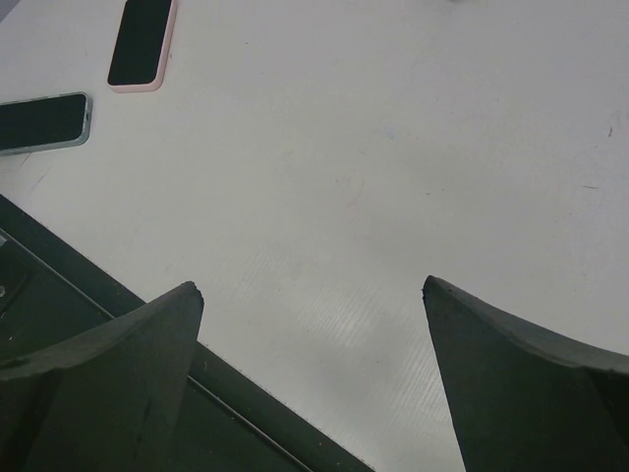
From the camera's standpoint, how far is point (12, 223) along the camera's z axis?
0.475 meters

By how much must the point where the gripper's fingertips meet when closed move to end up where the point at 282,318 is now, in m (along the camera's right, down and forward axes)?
(-0.033, 0.062, 0.245)

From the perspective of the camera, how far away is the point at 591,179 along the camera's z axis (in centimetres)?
38.7

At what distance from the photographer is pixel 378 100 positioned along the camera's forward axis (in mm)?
445

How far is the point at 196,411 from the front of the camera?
379 millimetres

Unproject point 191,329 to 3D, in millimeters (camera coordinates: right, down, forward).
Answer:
(-44, 32, 137)

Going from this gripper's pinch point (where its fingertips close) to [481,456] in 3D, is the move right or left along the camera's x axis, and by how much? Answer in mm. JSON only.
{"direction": "right", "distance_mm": 44}

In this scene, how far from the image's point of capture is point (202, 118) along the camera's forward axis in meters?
0.473

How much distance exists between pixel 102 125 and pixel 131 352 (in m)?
0.495

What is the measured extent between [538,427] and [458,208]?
0.349 meters

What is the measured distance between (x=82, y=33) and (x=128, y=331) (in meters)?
0.618

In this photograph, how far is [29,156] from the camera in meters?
0.496

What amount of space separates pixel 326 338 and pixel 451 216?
17.9 centimetres

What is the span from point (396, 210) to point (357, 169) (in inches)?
2.54

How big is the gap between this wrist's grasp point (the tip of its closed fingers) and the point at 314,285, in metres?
0.250

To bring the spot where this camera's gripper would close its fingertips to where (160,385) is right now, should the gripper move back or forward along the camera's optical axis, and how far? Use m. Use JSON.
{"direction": "back", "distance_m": 0.040}

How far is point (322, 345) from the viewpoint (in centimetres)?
38.1

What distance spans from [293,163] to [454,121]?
18.6 centimetres

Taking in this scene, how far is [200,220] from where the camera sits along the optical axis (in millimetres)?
436

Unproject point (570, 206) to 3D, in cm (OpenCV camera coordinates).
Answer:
(25.7, -3.5, 38.3)

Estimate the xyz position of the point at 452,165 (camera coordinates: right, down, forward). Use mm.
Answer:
(147, -81, 412)

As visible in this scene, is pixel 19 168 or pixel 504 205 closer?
pixel 504 205

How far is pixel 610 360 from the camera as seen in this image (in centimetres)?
6.9

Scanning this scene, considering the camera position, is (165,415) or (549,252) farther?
(549,252)

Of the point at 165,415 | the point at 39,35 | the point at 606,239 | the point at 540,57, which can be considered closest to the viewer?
the point at 165,415

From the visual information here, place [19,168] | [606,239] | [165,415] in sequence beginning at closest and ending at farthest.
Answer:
[165,415], [606,239], [19,168]

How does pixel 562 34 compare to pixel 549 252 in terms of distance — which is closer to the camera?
pixel 549 252
